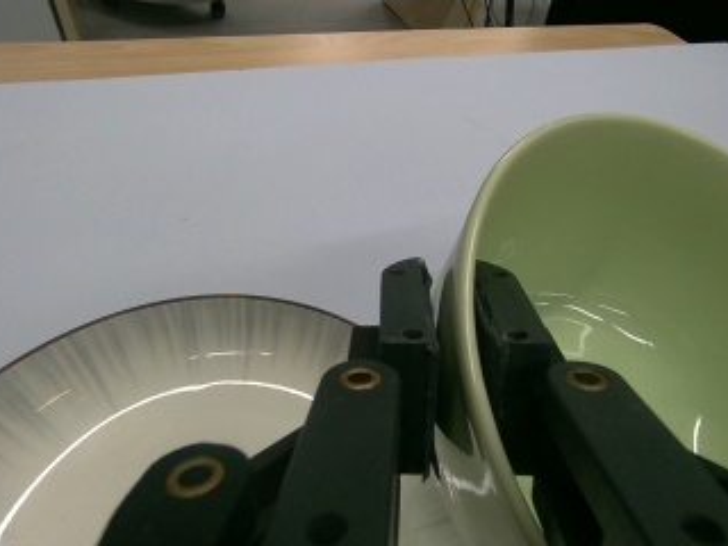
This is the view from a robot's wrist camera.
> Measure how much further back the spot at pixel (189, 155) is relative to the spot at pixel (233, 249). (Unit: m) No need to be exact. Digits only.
0.04
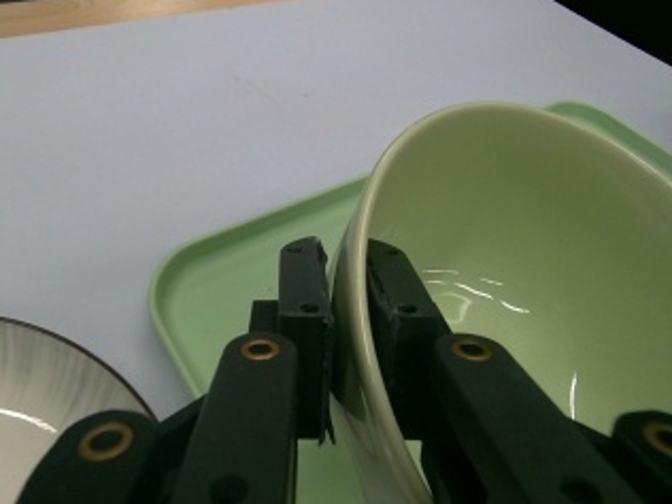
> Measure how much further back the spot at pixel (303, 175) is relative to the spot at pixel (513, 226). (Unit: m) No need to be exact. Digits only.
0.13
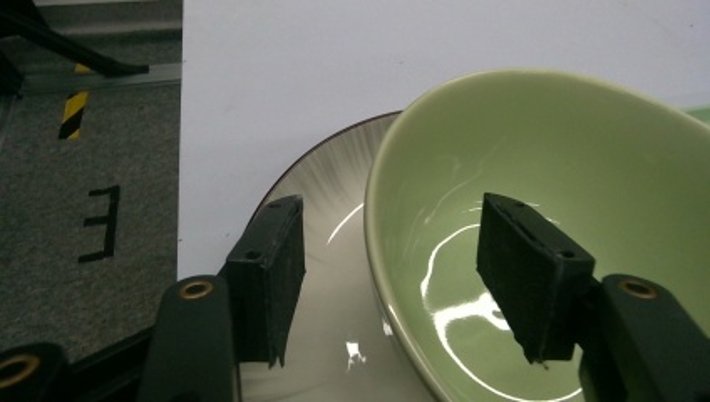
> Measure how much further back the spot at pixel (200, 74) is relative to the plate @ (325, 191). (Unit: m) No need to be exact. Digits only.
0.06
